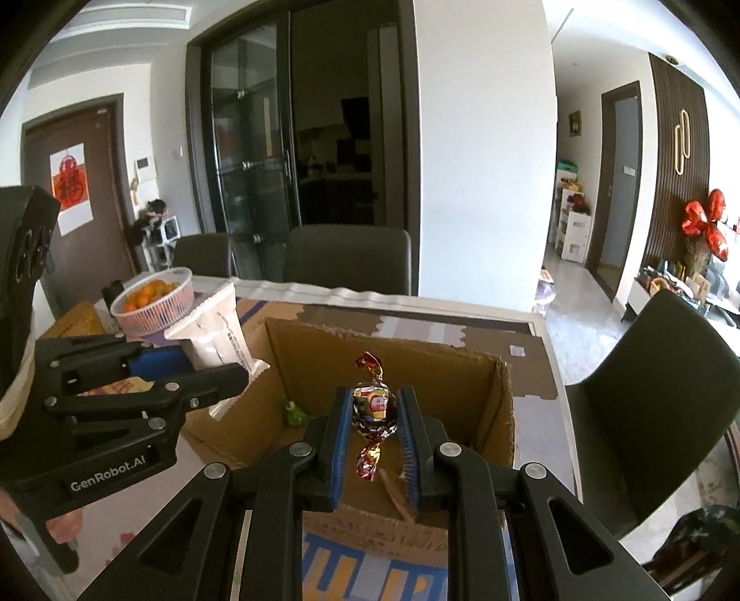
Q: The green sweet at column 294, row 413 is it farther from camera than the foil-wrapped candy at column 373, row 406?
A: yes
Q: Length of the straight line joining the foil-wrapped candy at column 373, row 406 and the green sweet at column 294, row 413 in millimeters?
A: Roughly 233 millimeters in a straight line.
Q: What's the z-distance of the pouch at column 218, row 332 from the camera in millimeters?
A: Close to 135 millimeters.
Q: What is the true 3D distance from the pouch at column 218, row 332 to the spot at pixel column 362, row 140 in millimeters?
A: I'd say 3523 millimeters.
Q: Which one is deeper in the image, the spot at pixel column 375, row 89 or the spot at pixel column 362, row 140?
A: I think the spot at pixel column 362, row 140.
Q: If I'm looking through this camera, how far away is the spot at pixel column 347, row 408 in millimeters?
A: The camera is 97 millimeters from the spot at pixel column 347, row 408.
